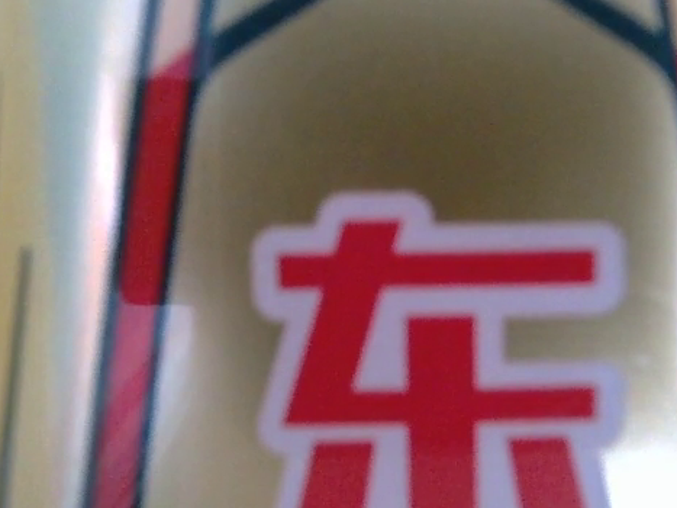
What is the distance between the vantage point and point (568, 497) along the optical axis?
0.036 meters

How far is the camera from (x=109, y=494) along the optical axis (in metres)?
0.040

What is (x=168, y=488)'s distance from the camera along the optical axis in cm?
3.9

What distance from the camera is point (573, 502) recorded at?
36 mm

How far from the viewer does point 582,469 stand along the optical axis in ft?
0.119

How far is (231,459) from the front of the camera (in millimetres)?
38
